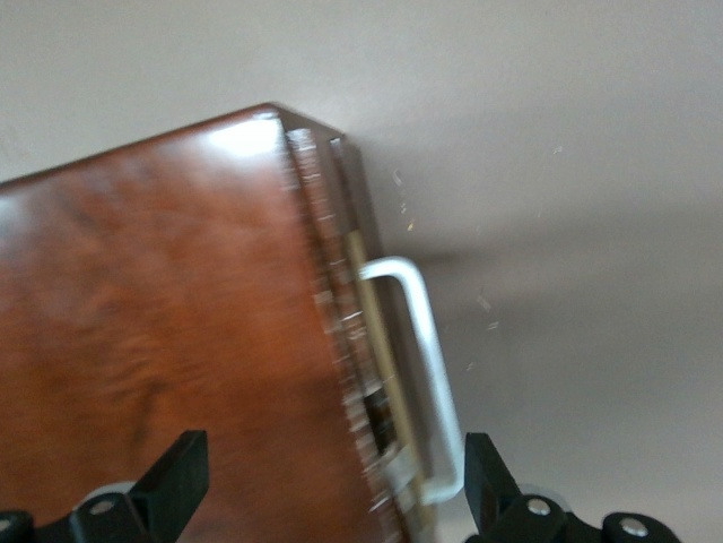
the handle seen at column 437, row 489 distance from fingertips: 162 mm.
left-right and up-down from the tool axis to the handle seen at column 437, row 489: Right by 59 mm and down by 91 mm.
